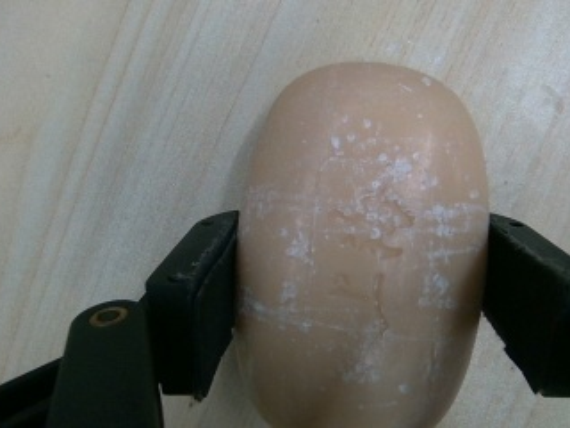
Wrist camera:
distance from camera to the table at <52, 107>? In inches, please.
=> Depth: 4.5 inches.
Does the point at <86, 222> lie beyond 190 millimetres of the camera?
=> no
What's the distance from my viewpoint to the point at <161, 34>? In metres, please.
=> Somewhere near 0.111 metres.
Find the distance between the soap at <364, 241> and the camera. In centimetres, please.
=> Somewhere near 7.0 centimetres.
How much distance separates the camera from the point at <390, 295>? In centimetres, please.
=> Estimated at 7.0 centimetres.
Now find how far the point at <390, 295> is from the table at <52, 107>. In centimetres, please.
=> That's roughly 10.5 centimetres.
